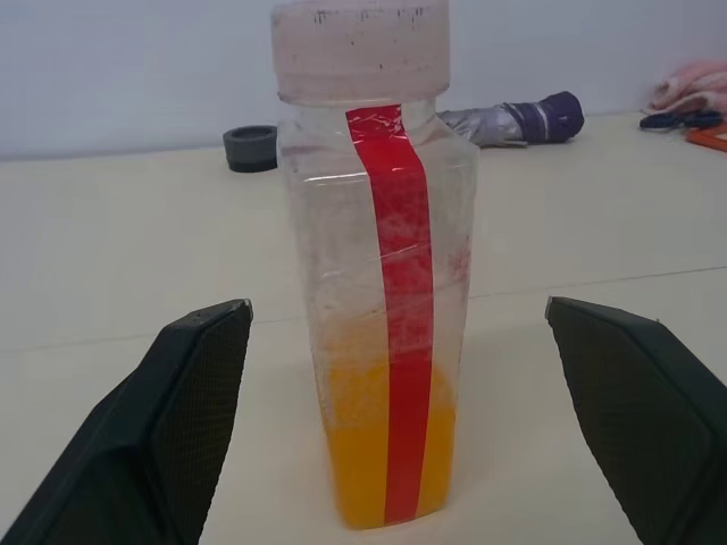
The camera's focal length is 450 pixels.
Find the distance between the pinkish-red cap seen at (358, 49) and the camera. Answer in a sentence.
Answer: The picture puts the pinkish-red cap seen at (358, 49) at a depth of 3.5 in.
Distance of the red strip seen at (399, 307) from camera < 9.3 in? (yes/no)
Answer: yes
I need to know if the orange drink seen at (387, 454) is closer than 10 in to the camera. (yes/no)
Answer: yes
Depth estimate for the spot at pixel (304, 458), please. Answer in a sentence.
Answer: The range from the camera to the spot at pixel (304, 458) is 7.2 in.
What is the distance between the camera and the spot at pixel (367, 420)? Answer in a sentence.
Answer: Seen from the camera, the spot at pixel (367, 420) lies at a depth of 5.1 in.
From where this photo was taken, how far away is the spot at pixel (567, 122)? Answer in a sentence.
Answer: The spot at pixel (567, 122) appears at a camera distance of 20.0 in.
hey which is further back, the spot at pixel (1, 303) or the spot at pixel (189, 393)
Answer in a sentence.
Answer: Comparing the spot at pixel (189, 393) and the spot at pixel (1, 303), the more distant object is the spot at pixel (1, 303).
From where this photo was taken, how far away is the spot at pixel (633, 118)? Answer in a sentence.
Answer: The spot at pixel (633, 118) appears at a camera distance of 24.4 in.
